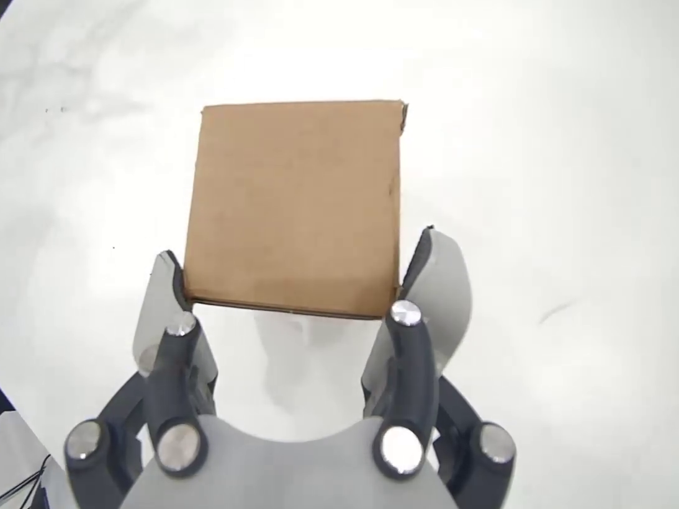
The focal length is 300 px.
[INFO] width of the carton in scene: 77 mm.
